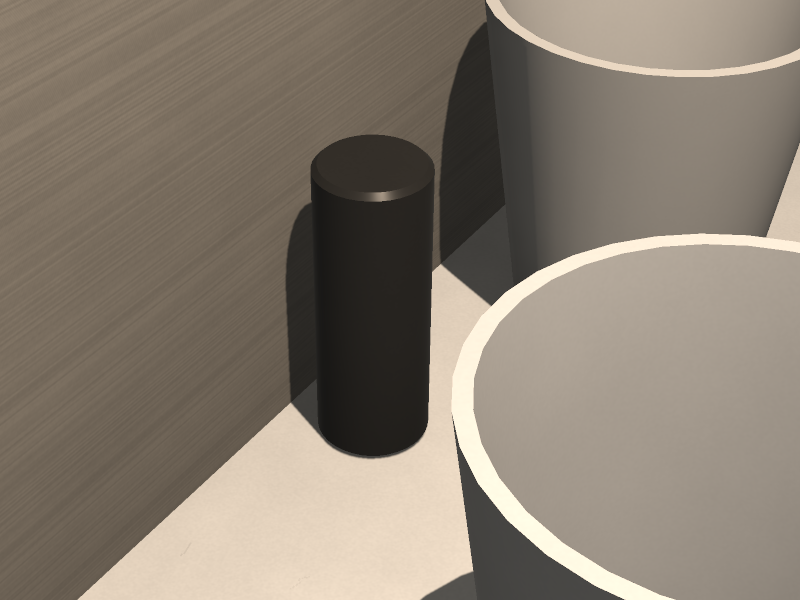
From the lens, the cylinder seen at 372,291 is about 31 cm away.
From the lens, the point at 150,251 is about 29 cm away.
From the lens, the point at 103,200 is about 27 cm away.
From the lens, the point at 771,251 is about 24 cm away.
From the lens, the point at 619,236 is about 34 cm away.
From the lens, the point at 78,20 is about 25 cm away.
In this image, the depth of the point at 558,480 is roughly 25 cm.
